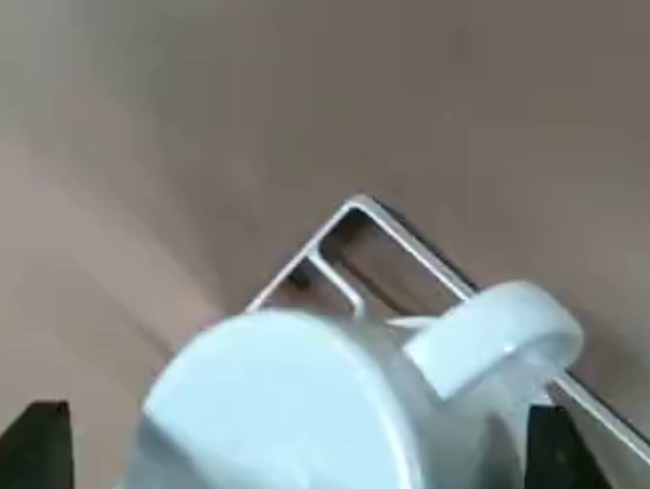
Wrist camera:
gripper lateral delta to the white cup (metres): right: 0.005
